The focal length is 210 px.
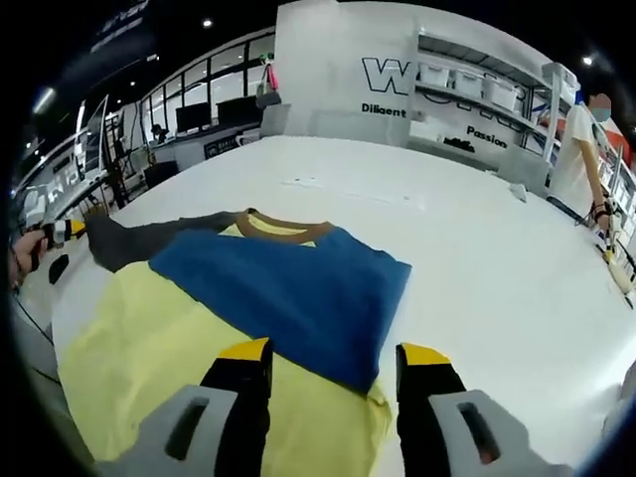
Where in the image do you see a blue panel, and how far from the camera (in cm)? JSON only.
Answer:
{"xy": [298, 288], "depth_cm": 19.5}

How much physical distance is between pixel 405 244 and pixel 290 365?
0.20m

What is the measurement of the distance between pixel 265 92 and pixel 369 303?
2696 mm

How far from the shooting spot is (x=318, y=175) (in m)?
0.46

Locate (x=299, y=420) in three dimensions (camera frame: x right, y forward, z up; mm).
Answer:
(-21, 106, -118)

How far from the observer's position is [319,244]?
0.25 metres

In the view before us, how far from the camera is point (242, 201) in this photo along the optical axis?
0.35 m

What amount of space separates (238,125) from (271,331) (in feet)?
8.57

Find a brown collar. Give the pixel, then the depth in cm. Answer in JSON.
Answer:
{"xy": [278, 227], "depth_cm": 27.8}

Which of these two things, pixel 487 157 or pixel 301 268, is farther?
pixel 487 157

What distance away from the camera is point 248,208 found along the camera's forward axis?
0.30m

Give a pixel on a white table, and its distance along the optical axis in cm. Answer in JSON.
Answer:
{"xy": [477, 248], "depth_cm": 26.2}

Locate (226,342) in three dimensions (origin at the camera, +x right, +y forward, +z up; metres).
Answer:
(-0.088, 0.149, -0.079)

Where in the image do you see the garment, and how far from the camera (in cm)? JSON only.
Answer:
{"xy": [199, 328], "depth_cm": 15.4}

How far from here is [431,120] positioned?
1623 millimetres

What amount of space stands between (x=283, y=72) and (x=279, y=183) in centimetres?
257.8

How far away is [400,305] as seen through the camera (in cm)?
18.8

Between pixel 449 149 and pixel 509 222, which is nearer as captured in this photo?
pixel 509 222

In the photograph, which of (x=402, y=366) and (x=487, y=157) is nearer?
(x=402, y=366)

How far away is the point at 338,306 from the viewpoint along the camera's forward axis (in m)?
0.18

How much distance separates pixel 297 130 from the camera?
240.3 centimetres
